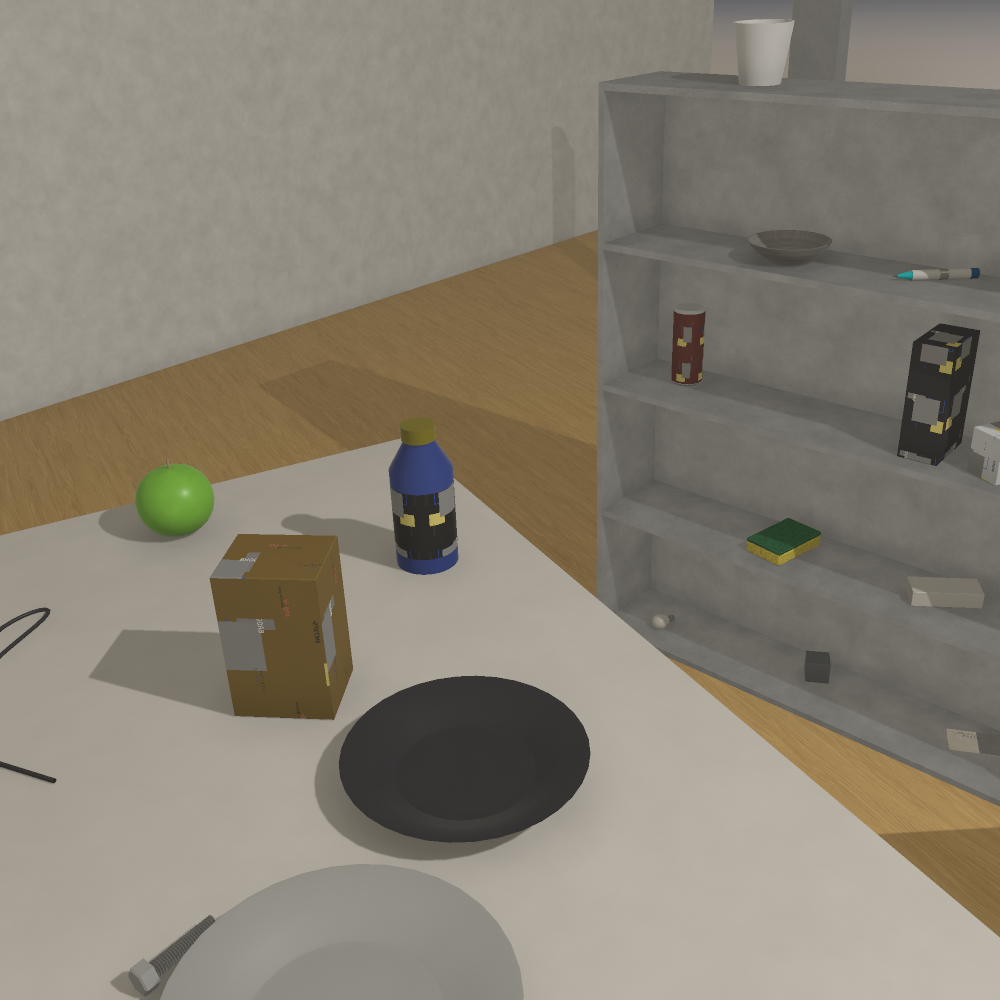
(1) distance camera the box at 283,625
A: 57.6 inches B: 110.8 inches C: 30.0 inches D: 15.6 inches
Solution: C
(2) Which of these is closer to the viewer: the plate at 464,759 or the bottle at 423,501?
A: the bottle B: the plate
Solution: B
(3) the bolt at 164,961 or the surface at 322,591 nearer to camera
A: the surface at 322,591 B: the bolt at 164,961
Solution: B
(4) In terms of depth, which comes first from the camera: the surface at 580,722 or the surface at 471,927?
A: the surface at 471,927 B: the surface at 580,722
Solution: A
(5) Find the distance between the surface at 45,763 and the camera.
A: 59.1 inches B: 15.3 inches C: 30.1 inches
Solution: C
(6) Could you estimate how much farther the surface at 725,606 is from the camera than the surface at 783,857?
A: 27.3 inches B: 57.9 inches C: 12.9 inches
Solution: B
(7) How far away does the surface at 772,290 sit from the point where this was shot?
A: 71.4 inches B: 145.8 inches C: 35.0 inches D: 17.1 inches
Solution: A
